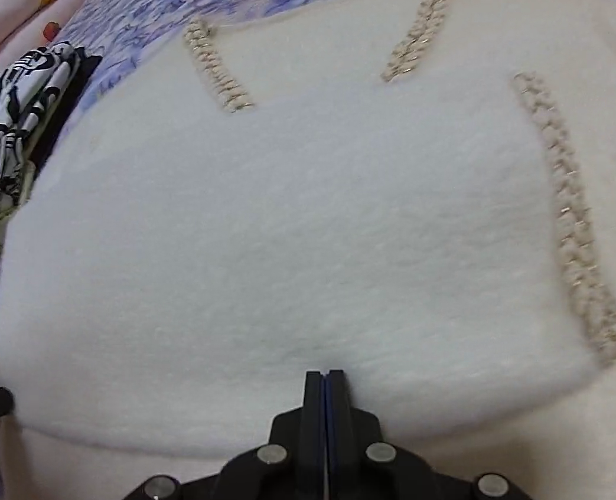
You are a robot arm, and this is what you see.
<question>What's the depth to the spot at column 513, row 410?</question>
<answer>9 centimeters.</answer>
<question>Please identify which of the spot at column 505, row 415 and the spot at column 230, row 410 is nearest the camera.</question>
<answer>The spot at column 505, row 415.</answer>
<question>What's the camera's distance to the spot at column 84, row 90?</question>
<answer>35 centimeters.</answer>
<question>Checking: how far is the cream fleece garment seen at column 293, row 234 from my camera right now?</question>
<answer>15 centimeters.</answer>
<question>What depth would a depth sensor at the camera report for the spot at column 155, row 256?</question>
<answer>17 centimeters.</answer>
